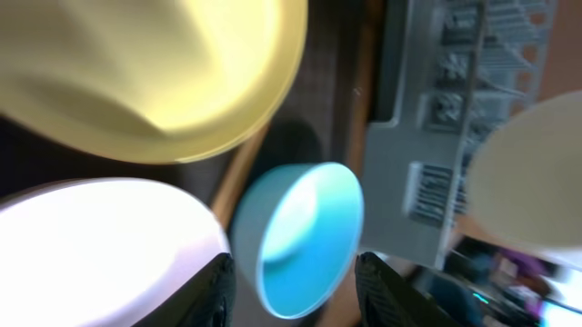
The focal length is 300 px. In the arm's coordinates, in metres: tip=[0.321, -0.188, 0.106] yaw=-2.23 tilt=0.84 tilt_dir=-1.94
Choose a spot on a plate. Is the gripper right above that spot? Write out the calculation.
Plate: pixel (146, 81)
Going straight down, the gripper lands at: (181, 207)
Offset right in the picture ≈ 0.003 m
Offset up in the picture ≈ 0.059 m
Picture right, in the arm's axes = (cos(yaw), sin(yaw)) = (cos(-2.23), sin(-2.23)) = (-0.612, -0.790)
Picture up, in the arm's axes = (-sin(yaw), cos(yaw)) = (0.790, -0.612)
Move = offset right × picture right + offset up × picture up = 0.003 × (-0.612, -0.790) + 0.059 × (0.790, -0.612) = (0.045, -0.038) m
New position = tip + move = (0.321, -0.188) + (0.045, -0.038) = (0.366, -0.226) m
Length of the move = √(0.045² + (-0.038)²) = 0.059 m
Lined up (within 0.02 m)? 0.059 ≥ 0.02, so no
